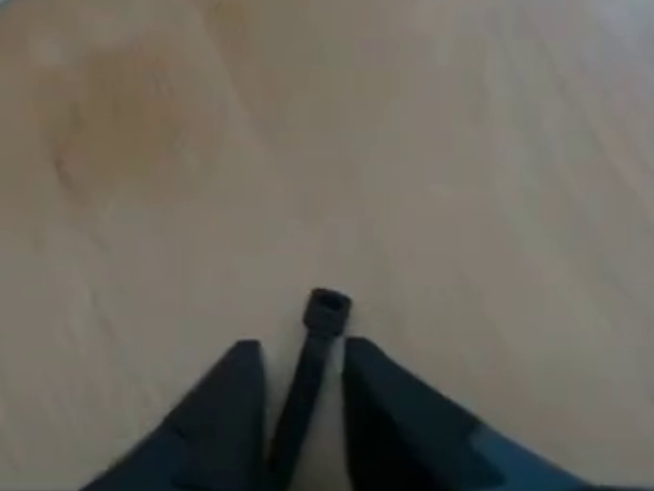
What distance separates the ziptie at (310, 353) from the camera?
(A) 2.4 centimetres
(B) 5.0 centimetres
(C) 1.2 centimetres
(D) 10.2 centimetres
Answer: D
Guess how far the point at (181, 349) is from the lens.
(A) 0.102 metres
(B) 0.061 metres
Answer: A
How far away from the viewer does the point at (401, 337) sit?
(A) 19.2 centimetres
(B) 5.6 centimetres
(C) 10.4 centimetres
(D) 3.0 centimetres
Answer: C
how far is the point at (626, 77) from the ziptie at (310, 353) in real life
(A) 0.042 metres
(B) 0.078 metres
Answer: B
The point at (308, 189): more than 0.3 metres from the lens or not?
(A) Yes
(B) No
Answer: B
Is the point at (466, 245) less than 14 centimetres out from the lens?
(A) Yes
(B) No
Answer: A
